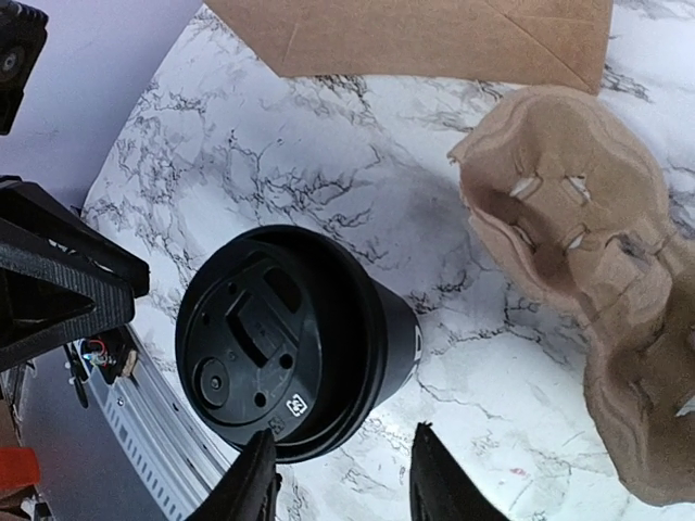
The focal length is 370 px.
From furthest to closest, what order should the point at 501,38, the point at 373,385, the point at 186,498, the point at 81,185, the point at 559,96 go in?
the point at 81,185 → the point at 186,498 → the point at 501,38 → the point at 559,96 → the point at 373,385

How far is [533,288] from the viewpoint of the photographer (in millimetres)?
147

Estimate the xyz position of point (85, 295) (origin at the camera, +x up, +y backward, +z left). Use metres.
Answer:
(-0.014, -0.112, 0.090)

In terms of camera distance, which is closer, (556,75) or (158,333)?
(556,75)

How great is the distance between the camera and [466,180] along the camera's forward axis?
17.6cm

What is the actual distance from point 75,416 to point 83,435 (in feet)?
0.11

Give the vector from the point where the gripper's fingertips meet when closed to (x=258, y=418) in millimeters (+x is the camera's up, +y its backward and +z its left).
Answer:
(-1, -20, 27)

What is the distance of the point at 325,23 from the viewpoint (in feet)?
0.72

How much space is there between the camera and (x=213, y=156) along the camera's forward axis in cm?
33.4

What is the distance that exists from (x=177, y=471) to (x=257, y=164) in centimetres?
28.9

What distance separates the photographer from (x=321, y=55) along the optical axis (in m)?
0.26

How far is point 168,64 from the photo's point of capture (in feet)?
1.42

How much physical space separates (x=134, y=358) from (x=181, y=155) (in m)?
0.22

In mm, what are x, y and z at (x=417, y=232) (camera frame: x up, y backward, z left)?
(15, -227, -49)

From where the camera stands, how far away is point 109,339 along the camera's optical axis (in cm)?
35.2

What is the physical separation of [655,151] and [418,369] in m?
0.20

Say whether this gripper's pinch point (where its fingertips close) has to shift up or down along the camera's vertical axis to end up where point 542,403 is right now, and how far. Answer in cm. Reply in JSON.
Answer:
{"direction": "down", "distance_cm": 2.8}

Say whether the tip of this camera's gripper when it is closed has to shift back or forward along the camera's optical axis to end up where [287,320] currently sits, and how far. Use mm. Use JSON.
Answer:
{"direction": "forward", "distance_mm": 20}

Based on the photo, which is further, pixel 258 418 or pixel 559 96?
pixel 559 96

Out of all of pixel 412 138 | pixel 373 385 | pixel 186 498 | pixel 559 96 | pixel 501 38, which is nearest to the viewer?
pixel 373 385

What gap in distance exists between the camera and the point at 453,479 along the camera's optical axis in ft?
0.22

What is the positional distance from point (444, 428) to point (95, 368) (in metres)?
0.41

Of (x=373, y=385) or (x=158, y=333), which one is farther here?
(x=158, y=333)

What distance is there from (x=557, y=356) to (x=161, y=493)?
366 mm

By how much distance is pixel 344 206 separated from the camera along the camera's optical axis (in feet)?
0.84

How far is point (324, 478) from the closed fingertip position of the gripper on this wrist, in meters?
0.16

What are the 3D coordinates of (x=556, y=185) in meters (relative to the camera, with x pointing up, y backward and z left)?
(0.042, -0.188, -0.126)
